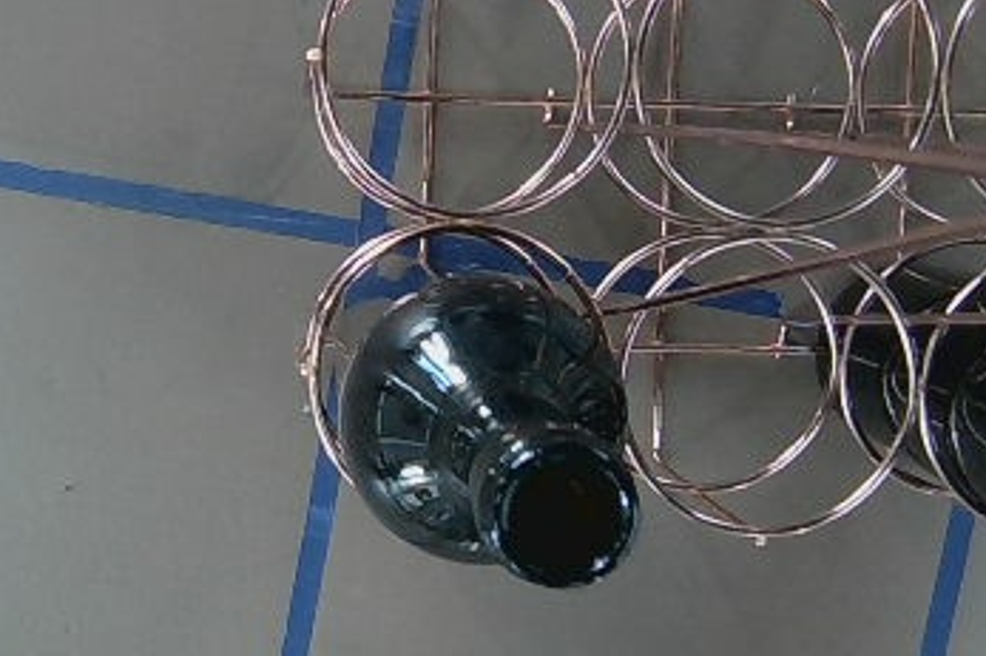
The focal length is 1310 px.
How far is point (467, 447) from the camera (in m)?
0.290
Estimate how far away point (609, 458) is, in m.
0.227
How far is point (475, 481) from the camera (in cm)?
24.7
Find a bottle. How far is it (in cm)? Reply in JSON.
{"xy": [518, 373], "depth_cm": 30.4}
